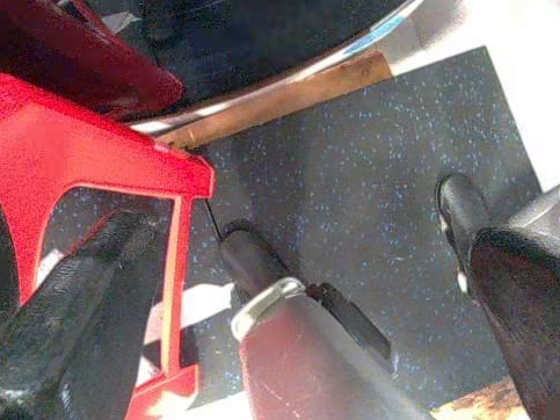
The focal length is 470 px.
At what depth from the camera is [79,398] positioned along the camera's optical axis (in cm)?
6.0

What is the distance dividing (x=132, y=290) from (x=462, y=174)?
69.1 centimetres

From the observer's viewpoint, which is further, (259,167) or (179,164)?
(259,167)

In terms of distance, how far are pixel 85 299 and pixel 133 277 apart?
0.046ft

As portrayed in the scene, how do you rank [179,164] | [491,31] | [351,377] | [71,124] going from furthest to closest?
[491,31], [179,164], [71,124], [351,377]

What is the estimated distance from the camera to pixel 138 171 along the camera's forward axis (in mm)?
419

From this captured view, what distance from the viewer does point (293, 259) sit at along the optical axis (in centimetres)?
68.6

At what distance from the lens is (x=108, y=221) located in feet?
0.291

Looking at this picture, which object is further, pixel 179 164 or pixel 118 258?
pixel 179 164

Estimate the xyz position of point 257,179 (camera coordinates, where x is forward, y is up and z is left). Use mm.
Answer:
(691, 45, 33)

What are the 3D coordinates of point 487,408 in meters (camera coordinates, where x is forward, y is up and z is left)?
(0.686, -0.284, -0.297)

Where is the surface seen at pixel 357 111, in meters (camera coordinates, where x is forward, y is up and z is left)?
(0.695, 0.145, -0.114)

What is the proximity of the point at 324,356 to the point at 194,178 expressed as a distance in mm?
373

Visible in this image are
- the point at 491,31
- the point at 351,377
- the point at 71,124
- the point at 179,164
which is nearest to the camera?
the point at 351,377

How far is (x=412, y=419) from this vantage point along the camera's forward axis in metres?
0.154

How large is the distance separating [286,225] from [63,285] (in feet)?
2.041

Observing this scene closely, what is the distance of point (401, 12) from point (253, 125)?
24.7 centimetres

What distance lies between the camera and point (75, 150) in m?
0.320

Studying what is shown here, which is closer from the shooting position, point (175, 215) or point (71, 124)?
point (71, 124)

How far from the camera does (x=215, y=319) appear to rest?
2.223 feet

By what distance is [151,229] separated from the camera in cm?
9.2

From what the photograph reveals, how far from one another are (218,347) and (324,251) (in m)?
0.204

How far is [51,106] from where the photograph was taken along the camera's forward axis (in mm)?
291
